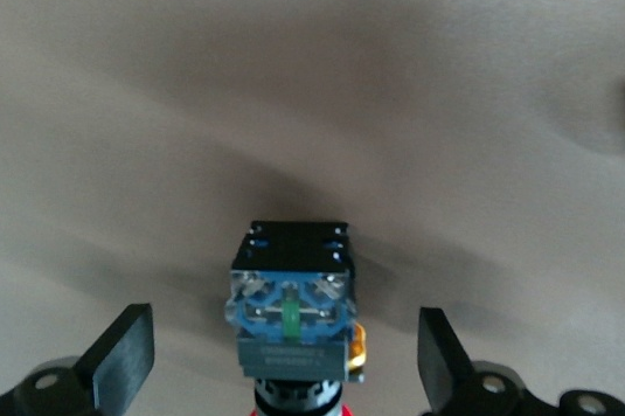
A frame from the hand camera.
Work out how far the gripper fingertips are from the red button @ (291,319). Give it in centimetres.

3.7 centimetres

